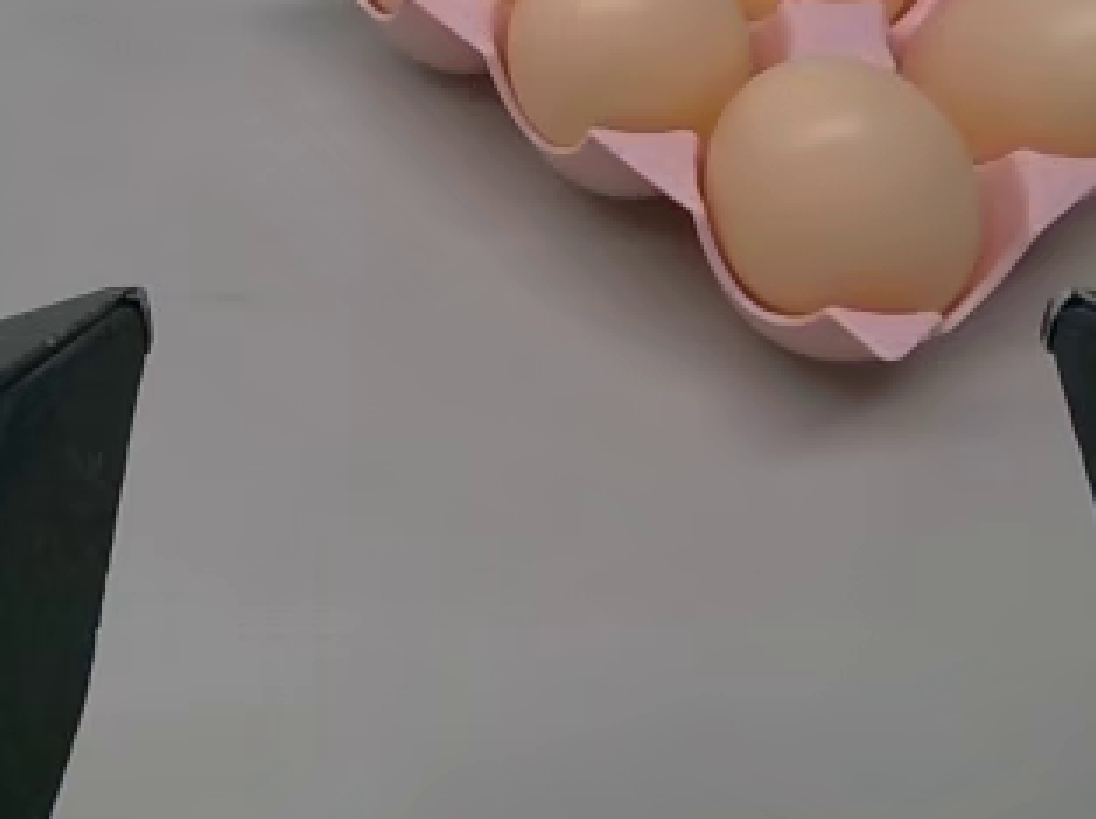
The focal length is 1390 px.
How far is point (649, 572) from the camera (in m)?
0.184
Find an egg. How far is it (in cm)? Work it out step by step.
Position in the image: (838, 176)
Opposite edges: (705, 187), (975, 187)
Apparent span = 975 - 705 = 270 px
Physical span ≈ 3.8 cm
Distance from the camera = focal length * physical span / apparent span = 1390 * 3.8 / 270 = 19.6 cm
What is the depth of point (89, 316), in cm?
8.8
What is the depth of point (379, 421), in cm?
19.7
